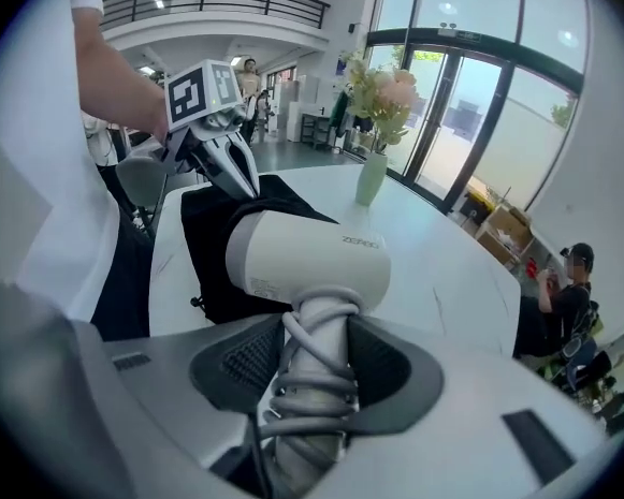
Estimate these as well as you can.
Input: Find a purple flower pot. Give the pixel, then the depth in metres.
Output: No purple flower pot in this image
